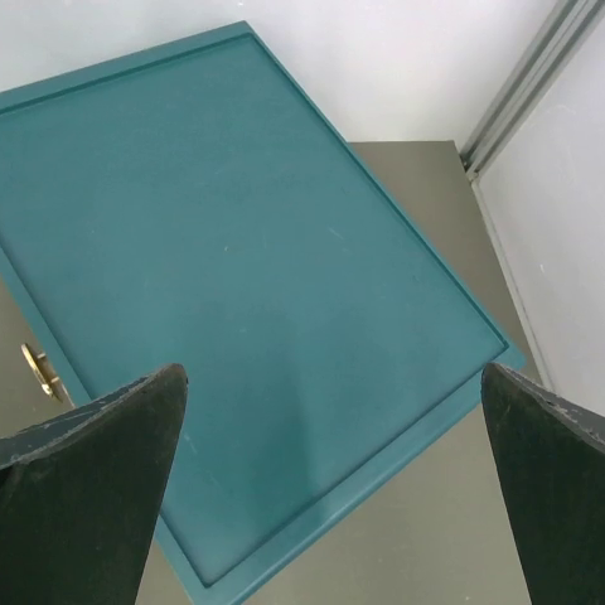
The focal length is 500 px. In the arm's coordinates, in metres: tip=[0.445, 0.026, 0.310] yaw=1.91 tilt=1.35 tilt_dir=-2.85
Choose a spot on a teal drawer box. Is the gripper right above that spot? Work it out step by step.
Teal drawer box: pixel (167, 207)
Going straight down, the gripper lands at: (283, 455)
Offset right in the image ≈ -0.083 m
Offset up in the image ≈ 0.147 m
Image right, in the arm's axes = (cos(yaw), sin(yaw)) = (cos(1.91), sin(1.91)) = (-0.333, 0.943)
Image up, in the arm's axes = (-sin(yaw), cos(yaw)) = (-0.943, -0.333)
Move = offset right × image right + offset up × image up = -0.083 × (-0.333, 0.943) + 0.147 × (-0.943, -0.333) = (-0.111, -0.127) m
Goal = tip + move = (0.445, 0.026) + (-0.111, -0.127) = (0.334, -0.101) m
Distance to move = √((-0.111)² + (-0.127)²) = 0.169 m
Lined up (within 0.02 m)? 0.169 ≥ 0.02, so no
